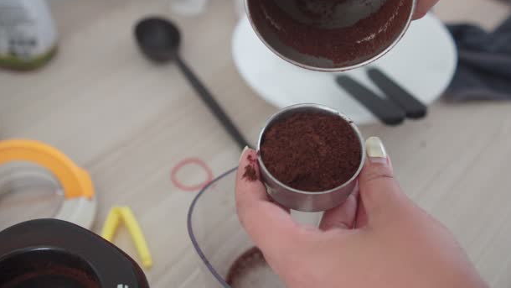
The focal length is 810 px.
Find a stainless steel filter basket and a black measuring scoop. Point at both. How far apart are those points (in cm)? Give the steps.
Stainless steel filter basket: pixel (301, 196), depth ≈ 46.4 cm
Black measuring scoop: pixel (167, 51), depth ≈ 66.5 cm
Offset in the image plane ≈ 14.3 cm
Depth offset = 66.5 − 46.4 = 20.1 cm
Straight-line distance = √(offset in the image plane² + depth offset²) = √(14.3² + 20.1²) = 24.7 cm
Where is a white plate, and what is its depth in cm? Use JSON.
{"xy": [307, 86], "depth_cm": 65.0}
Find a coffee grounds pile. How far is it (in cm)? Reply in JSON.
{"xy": [311, 151], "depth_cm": 48.7}
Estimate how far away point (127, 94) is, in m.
0.652
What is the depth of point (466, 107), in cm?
66.6
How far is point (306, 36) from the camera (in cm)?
50.0
